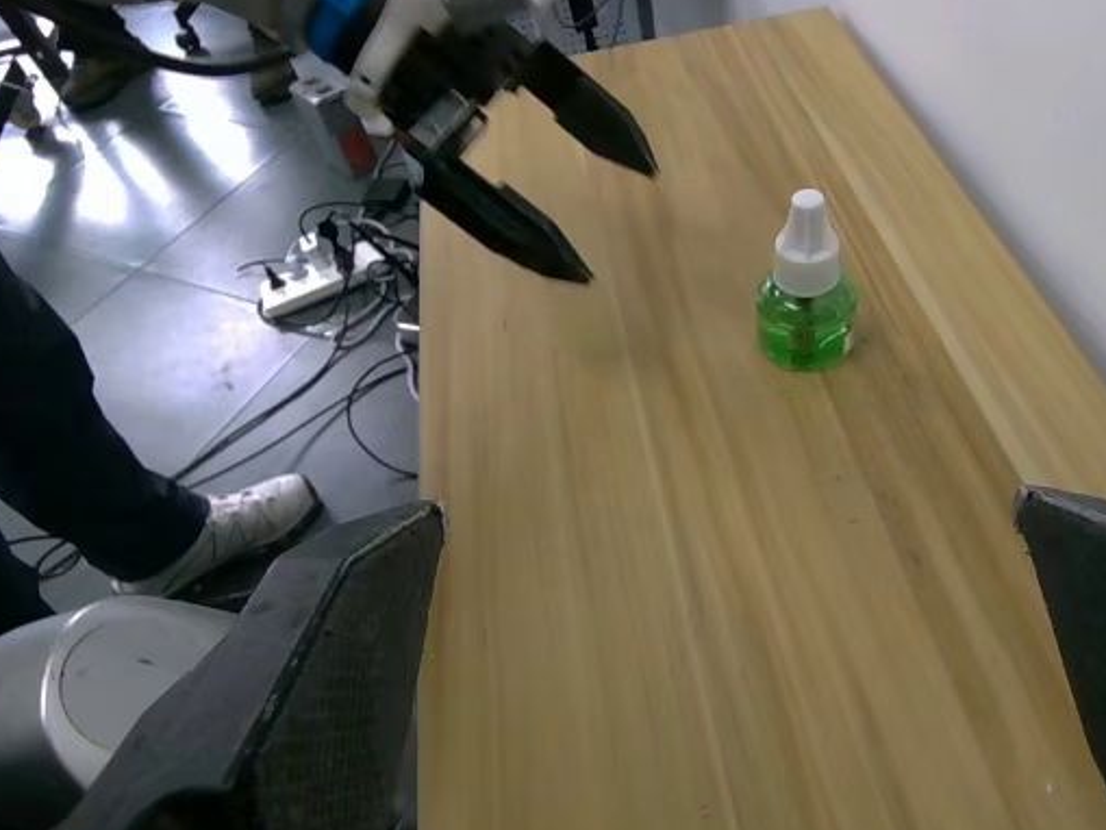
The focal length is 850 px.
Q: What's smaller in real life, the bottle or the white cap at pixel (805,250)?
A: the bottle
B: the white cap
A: B
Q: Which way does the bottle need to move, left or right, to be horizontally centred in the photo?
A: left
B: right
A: A
